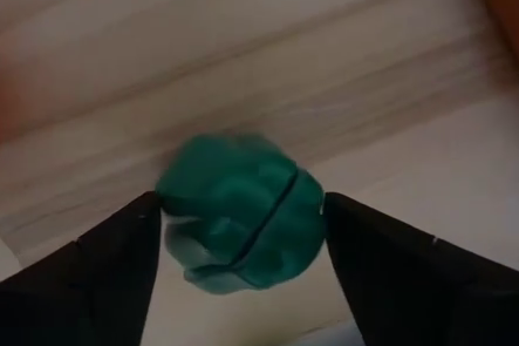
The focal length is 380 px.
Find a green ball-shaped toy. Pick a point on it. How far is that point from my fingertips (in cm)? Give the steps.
Where the fingertips would meet: at (243, 214), depth ≈ 11.0 cm
Green ball-shaped toy: at (241, 197), depth ≈ 9.7 cm
Forward = object depth − fingertip depth = 9.7 − 11.0 = -1.3 cm
Right of the fingertips ≈ -0.2 cm
Down from the fingertips ≈ -0.6 cm
Distance = √(forward² + right² + down²) = √((-1.3)² + (-0.2)² + (-0.6)²) = 1.4 cm
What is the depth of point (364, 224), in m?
0.08
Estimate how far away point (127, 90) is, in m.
0.12
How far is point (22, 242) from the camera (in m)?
0.14
